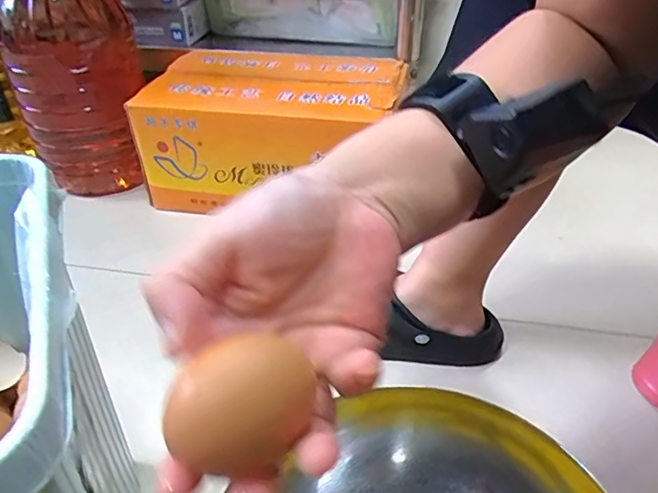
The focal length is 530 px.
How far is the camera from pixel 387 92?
818mm

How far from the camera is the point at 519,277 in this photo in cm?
74.5

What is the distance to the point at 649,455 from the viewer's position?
0.527 metres

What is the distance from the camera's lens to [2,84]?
996 millimetres

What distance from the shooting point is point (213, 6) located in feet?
3.510

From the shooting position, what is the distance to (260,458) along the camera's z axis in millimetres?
170

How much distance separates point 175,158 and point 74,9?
343 mm

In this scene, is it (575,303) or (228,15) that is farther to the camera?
(228,15)

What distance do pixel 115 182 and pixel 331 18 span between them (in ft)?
1.670

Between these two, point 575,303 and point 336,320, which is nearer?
point 336,320

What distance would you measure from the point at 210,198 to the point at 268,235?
0.705 meters

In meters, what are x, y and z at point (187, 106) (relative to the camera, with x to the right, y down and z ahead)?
(-0.210, -0.208, 0.799)

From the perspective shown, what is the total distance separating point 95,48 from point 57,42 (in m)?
0.058

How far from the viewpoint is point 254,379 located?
0.176 metres

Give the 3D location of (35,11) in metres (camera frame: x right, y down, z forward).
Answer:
(-0.495, -0.396, 0.913)

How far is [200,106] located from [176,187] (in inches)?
6.45

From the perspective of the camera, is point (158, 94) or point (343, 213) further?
point (158, 94)

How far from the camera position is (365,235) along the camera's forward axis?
22.1 cm

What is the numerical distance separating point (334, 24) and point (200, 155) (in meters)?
0.409

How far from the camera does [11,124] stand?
1.050 meters

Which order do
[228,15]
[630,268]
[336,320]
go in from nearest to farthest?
1. [336,320]
2. [630,268]
3. [228,15]

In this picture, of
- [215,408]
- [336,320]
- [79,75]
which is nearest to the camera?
[215,408]

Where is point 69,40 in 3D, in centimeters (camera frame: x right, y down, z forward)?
(-39.6, -31.6, 82.7)
